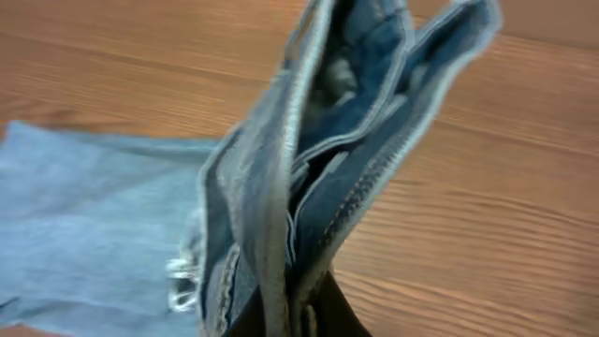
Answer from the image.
nearest pick (point (544,185), point (60,249)) = point (60,249)
point (583,279) vs point (514,23) nearer = point (583,279)
range to point (439,176) (centimeters) = 37
depth of point (564,44) (centimeters) = 44
